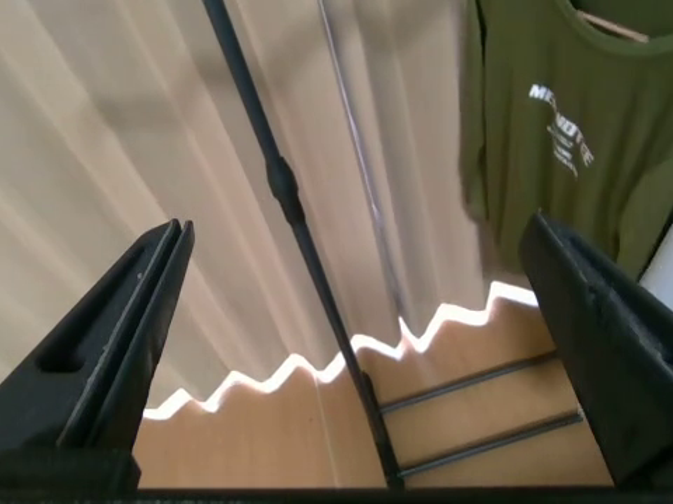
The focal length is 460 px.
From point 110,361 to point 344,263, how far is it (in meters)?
1.024

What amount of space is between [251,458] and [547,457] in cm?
71.8

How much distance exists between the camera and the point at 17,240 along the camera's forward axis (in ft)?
2.875

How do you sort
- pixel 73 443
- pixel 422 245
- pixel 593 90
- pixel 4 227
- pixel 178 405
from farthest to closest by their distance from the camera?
pixel 178 405 → pixel 422 245 → pixel 4 227 → pixel 593 90 → pixel 73 443

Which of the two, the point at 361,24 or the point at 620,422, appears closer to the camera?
the point at 620,422

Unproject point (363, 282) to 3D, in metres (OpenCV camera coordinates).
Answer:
(0.065, 0.074, 1.150)

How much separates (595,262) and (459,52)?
29.80 inches

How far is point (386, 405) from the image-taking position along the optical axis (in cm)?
119.7

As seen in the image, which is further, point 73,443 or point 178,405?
point 178,405

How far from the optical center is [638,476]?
10.7 cm

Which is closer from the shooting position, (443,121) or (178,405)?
(443,121)

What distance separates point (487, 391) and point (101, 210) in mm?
982

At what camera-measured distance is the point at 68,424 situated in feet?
0.276

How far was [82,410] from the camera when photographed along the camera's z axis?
0.087 meters

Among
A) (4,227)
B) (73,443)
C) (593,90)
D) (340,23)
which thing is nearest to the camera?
(73,443)

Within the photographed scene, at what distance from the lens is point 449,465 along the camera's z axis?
107.2 centimetres

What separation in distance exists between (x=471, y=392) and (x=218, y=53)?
0.963 meters

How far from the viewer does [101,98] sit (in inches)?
28.27

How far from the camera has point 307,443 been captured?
1.198m

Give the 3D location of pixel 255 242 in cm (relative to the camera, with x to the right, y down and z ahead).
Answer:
(-17.6, -2.0, 99.4)

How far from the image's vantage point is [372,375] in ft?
4.184

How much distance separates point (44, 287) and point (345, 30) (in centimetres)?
80.9

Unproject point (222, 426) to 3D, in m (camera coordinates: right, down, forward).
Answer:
(-0.324, 0.492, 1.292)
